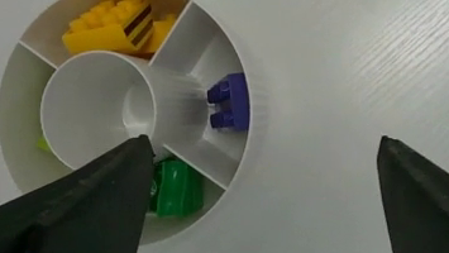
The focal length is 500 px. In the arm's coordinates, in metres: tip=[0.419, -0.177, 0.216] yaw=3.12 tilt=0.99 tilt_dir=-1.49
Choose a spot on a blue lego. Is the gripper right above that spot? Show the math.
Blue lego: at (228, 94)
Where the gripper would land: (317, 146)
Offset right in the image ≈ -0.042 m
Offset up in the image ≈ 0.029 m
Image right, in the arm's axes = (cos(yaw), sin(yaw)) = (cos(3.12), sin(3.12)) = (-1.000, 0.022)
Image up, in the arm's axes = (-sin(yaw), cos(yaw)) = (-0.022, -1.000)
Move = offset right × image right + offset up × image up = -0.042 × (-1.000, 0.022) + 0.029 × (-0.022, -1.000) = (0.041, -0.030) m
New position = tip + move = (0.419, -0.177) + (0.041, -0.030) = (0.460, -0.207) m
Distance to move = √(0.041² + (-0.030)²) = 0.051 m
Lined up (within 0.02 m)? 0.051 ≥ 0.02, so no
